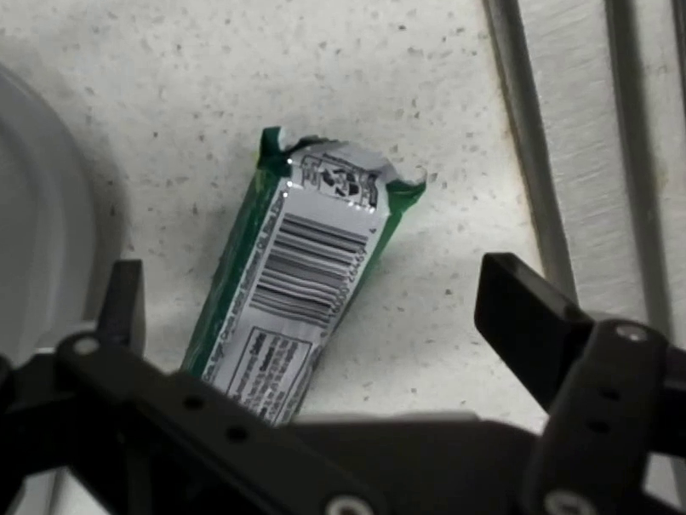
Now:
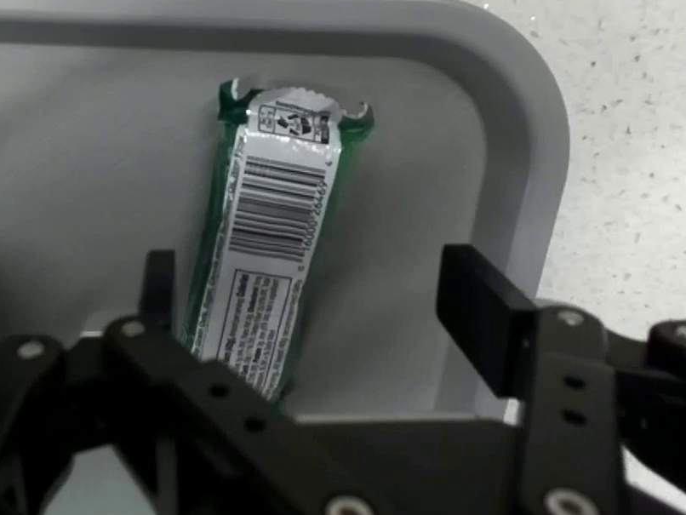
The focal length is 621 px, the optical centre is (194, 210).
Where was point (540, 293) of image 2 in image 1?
hidden
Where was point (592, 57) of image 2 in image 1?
[154, 128]
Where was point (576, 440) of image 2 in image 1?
on the gripper
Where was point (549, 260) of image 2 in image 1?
hidden
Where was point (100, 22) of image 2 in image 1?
out of view
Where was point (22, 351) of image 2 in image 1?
on the gripper
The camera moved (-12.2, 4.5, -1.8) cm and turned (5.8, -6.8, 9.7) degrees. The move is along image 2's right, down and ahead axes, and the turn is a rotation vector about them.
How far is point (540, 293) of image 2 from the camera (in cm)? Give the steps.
Same point in image 1: hidden, so can't triangulate
Estimated depth ≈ 23.4 cm
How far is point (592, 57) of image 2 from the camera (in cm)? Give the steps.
Same point in image 1: (154, 128)
Lens distortion: small
With the camera's turn undone = (154, 128) rotated by (-5.8, 6.8, -9.7) degrees = (220, 193)
Disparity in x = 220 − 592 = -372 px
Pixels from centre = 220 − 194 = 26 px
Depth = (focal length × move right − pixels from centre × move ahead) / disparity = (621 × (-12.2) − 26 × (-1.8)) / (-372) = (-7576.2 − (-46.8)) / (-372) = -7529.4 / (-372) = 20.2 cm
